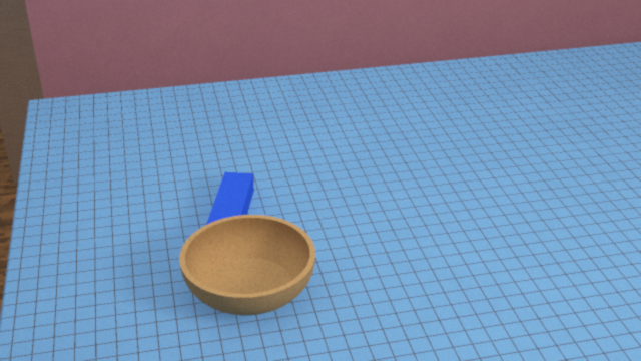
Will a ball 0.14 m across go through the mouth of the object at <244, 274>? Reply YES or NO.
NO
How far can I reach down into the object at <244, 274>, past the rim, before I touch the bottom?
Roughly 0.03 m
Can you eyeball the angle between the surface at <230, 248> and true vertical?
Roughly 39°
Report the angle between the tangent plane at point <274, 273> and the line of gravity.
Roughly 90°
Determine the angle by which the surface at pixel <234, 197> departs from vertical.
Roughly 90°
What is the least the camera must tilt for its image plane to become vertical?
Roughly 33°
